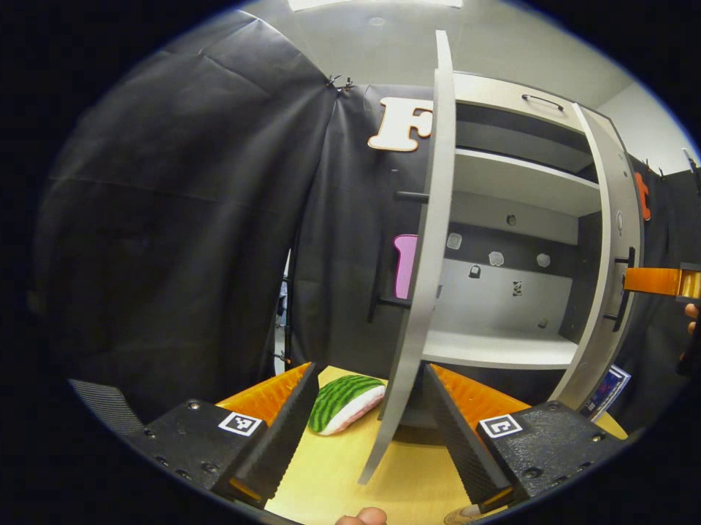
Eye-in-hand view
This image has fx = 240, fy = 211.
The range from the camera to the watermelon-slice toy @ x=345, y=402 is 440 mm.
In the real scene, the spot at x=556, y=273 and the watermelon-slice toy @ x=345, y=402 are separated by 703 mm, point to point.
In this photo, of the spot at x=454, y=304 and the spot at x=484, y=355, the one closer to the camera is the spot at x=484, y=355.
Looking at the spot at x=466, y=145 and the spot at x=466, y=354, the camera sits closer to the spot at x=466, y=354.
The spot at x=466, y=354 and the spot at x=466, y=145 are 657 mm apart.
